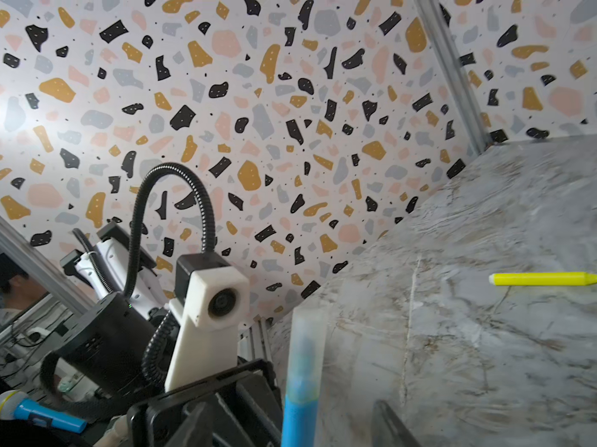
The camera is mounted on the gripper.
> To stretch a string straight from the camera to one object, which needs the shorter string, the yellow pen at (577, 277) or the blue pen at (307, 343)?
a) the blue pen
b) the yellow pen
a) the blue pen
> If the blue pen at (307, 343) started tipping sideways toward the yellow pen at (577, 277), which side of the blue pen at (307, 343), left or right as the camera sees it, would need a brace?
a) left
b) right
b) right
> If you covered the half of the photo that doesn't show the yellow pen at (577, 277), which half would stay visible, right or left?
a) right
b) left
a) right
